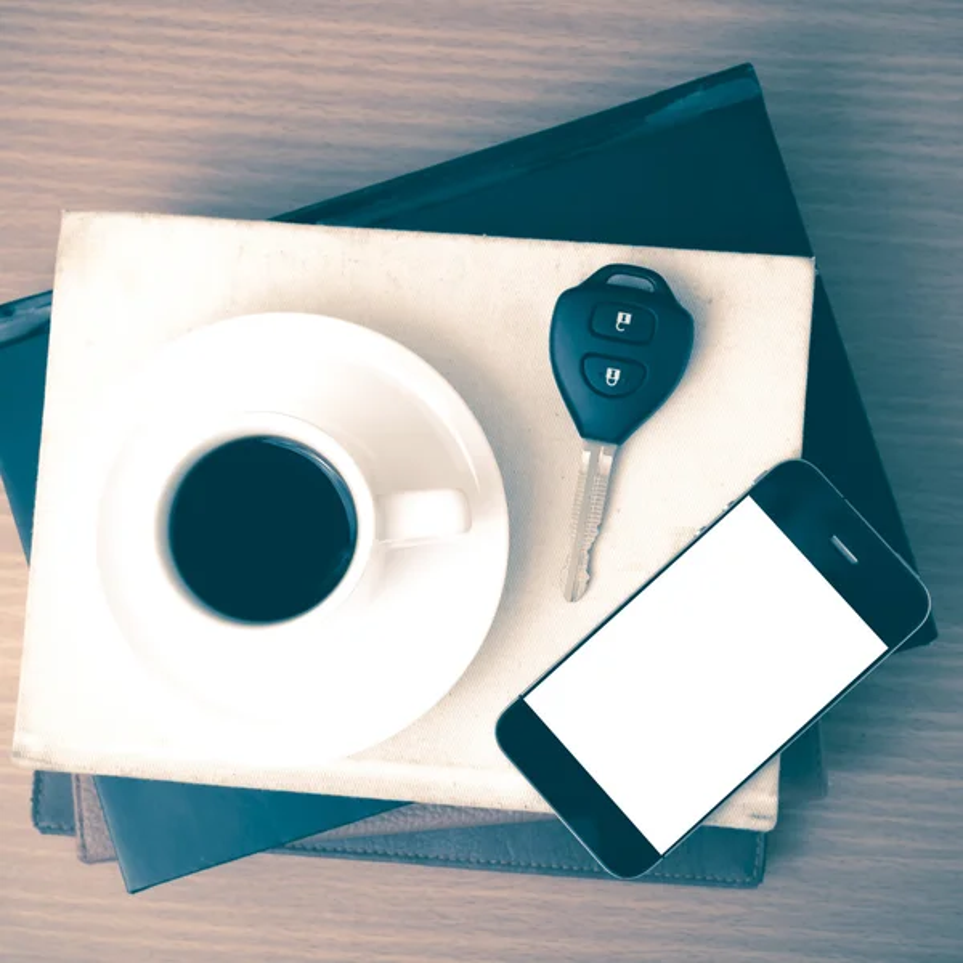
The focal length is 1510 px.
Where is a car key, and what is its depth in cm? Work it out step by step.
Location: (613, 381)
Opposite edges: (572, 599), (633, 265)
Size in pixels = √((633 − 572)² + (599 − 265)²) = 340 px
Physical size ≈ 9.7 cm
Depth = focal length × physical size / size in pixels = 1510 × 9.7 / 340 = 43.1 cm
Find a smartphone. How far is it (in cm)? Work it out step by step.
Location: (711, 670)
Opposite edges: (554, 808), (869, 525)
Size in pixels = √((869 − 554)² + (808 − 525)²) = 423 px
Physical size ≈ 12.4 cm
Depth = focal length × physical size / size in pixels = 1510 × 12.4 / 423 = 44.3 cm
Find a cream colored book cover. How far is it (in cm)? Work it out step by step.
Location: (516, 419)
Opposite edges: (34, 593), (804, 355)
Size in pixels = √((804 − 34)² + (593 − 355)²) = 806 px
Physical size ≈ 23.8 cm
Depth = focal length × physical size / size in pixels = 1510 × 23.8 / 806 = 44.6 cm
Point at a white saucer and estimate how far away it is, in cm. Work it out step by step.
Location: (365, 634)
Opposite edges: (252, 316), (358, 750)
Size in pixels = √((358 − 252)² + (750 − 316)²) = 447 px
Physical size ≈ 12.7 cm
Depth = focal length × physical size / size in pixels = 1510 × 12.7 / 447 = 42.9 cm
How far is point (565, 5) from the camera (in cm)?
54.8
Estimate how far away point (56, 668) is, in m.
0.445
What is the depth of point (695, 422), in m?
0.440
